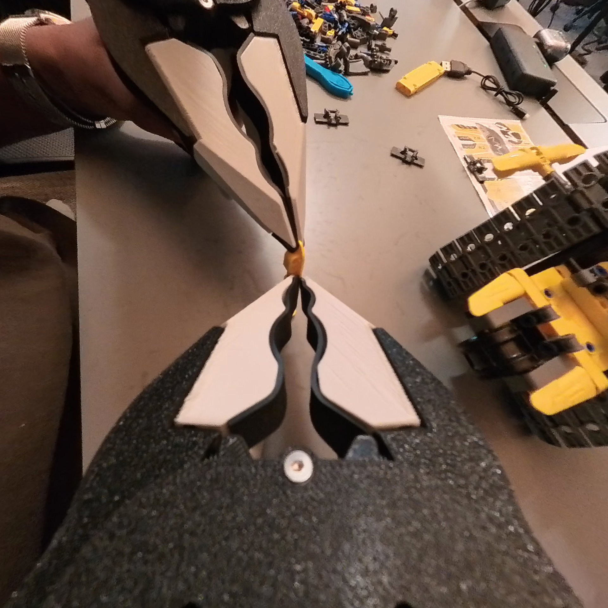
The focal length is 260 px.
Who's farther from the camera here, the point at (x=463, y=433) or the point at (x=344, y=73)?
The point at (x=344, y=73).
how far is it the point at (x=344, y=73) to the point at (x=85, y=596)
17.0 inches.
So how far is the point at (x=43, y=450) from the point at (x=540, y=65)?
26.4 inches.
Is the point at (x=43, y=450) more than 3 inches from where the picture was taken? Reply YES or NO.
YES.
farther from camera: the point at (x=540, y=65) or the point at (x=85, y=596)?
The point at (x=540, y=65).
What depth does the camera see the point at (x=576, y=120) at?
14.8 inches.
In three-dimensional space, how far apart are the point at (x=463, y=433) and the point at (x=567, y=195)?
6.3 inches.
What's the distance to the point at (x=567, y=195) from the camera position?
5.5 inches.
